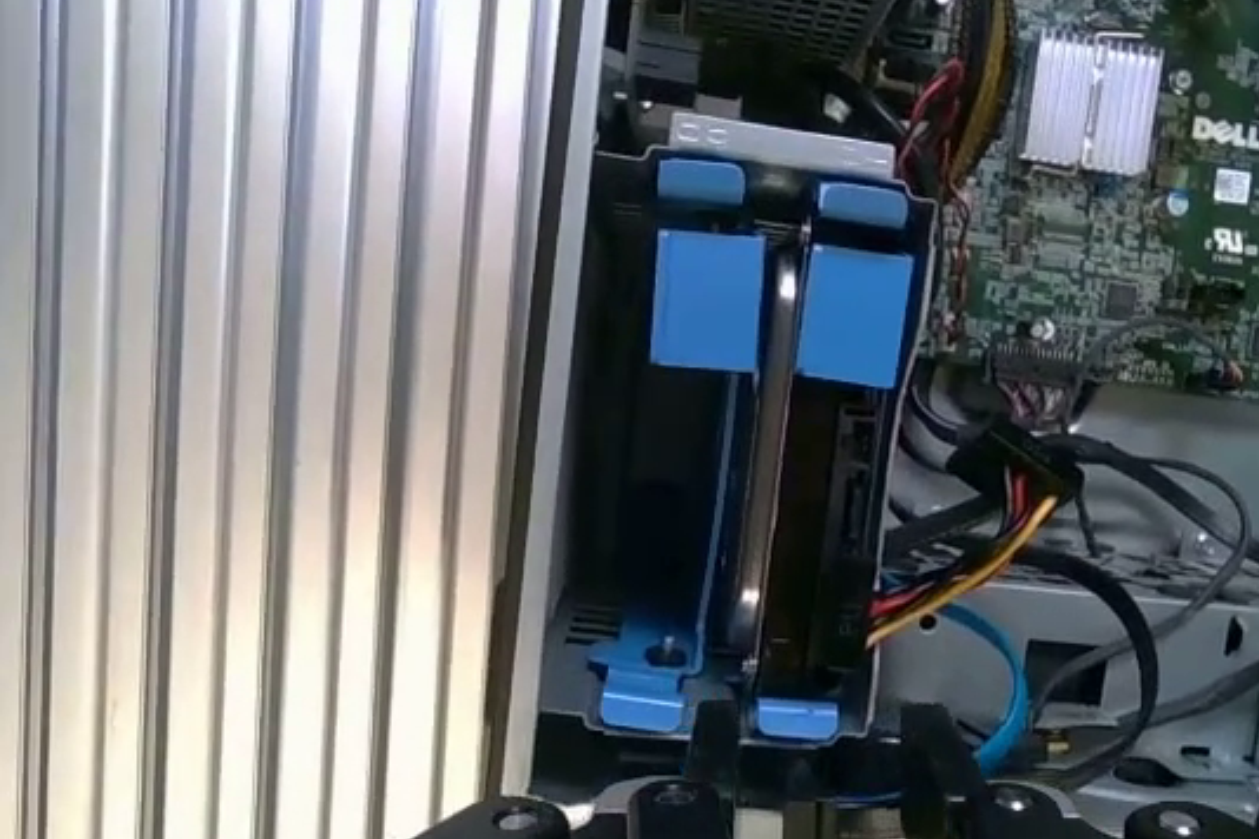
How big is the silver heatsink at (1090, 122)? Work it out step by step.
Actual size ≈ 4.2 cm
Endpoints: (1084, 167), (1103, 42)
Apparent size = √((1103 − 1084)² + (167 − 42)²) = 126 px
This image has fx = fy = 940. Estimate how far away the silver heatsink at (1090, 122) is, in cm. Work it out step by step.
Distance = focal length × actual size ÷ apparent size = 940 × 4.2 ÷ 126 = 31.3 cm
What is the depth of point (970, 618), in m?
0.22
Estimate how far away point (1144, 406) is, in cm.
35.0
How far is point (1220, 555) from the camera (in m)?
0.35
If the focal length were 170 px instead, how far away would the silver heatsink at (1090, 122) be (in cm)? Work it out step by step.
Distance = focal length × actual size ÷ apparent size = 170 × 4.2 ÷ 126 = 5.7 cm
